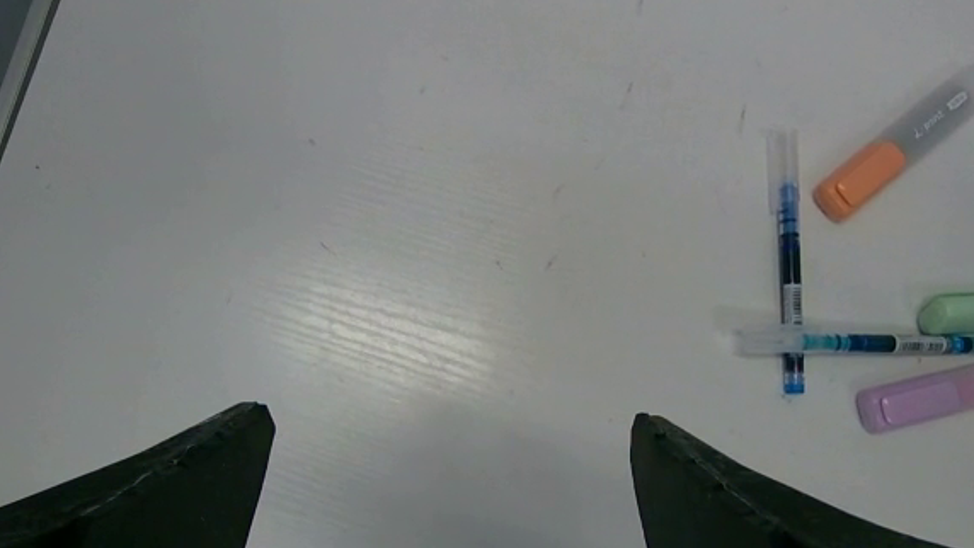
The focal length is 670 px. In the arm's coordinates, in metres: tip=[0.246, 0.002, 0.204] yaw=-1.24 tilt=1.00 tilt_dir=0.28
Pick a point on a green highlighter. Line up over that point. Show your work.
Green highlighter: at (962, 310)
Going straight down, the gripper lands at: (437, 427)
Offset right in the image ≈ 0.272 m
Offset up in the image ≈ 0.061 m
Image right, in the arm's axes = (cos(yaw), sin(yaw)) = (cos(-1.24), sin(-1.24)) = (0.325, -0.946)
Image up, in the arm's axes = (-sin(yaw), cos(yaw)) = (0.946, 0.325)
Move = offset right × image right + offset up × image up = 0.272 × (0.325, -0.946) + 0.061 × (0.946, 0.325) = (0.146, -0.237) m
New position = tip + move = (0.246, 0.002) + (0.146, -0.237) = (0.392, -0.235) m
Length of the move = √(0.146² + (-0.237)²) = 0.278 m
Already lined up (within 0.02 m)? 0.278 ≥ 0.02, so no
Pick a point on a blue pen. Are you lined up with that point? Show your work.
Blue pen: at (782, 140)
Going straight down, the gripper lands at: (437, 427)
Offset right in the image ≈ 0.185 m
Offset up in the image ≈ 0.156 m
Image right, in the arm's axes = (cos(yaw), sin(yaw)) = (cos(-1.24), sin(-1.24)) = (0.325, -0.946)
Image up, in the arm's axes = (-sin(yaw), cos(yaw)) = (0.946, 0.325)
Move = offset right × image right + offset up × image up = 0.185 × (0.325, -0.946) + 0.156 × (0.946, 0.325) = (0.208, -0.124) m
New position = tip + move = (0.246, 0.002) + (0.208, -0.124) = (0.454, -0.122) m
Length of the move = √(0.208² + (-0.124)²) = 0.242 m
Lined up (within 0.02 m)? 0.242 ≥ 0.02, so no
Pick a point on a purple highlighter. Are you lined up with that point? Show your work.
Purple highlighter: at (933, 395)
Going straight down, the gripper lands at: (437, 427)
Offset right in the image ≈ 0.255 m
Offset up in the image ≈ 0.017 m
Image right, in the arm's axes = (cos(yaw), sin(yaw)) = (cos(-1.24), sin(-1.24)) = (0.325, -0.946)
Image up, in the arm's axes = (-sin(yaw), cos(yaw)) = (0.946, 0.325)
Move = offset right × image right + offset up × image up = 0.255 × (0.325, -0.946) + 0.017 × (0.946, 0.325) = (0.099, -0.236) m
New position = tip + move = (0.246, 0.002) + (0.099, -0.236) = (0.345, -0.234) m
Length of the move = √(0.099² + (-0.236)²) = 0.256 m
Lined up (within 0.02 m)? 0.256 ≥ 0.02, so no
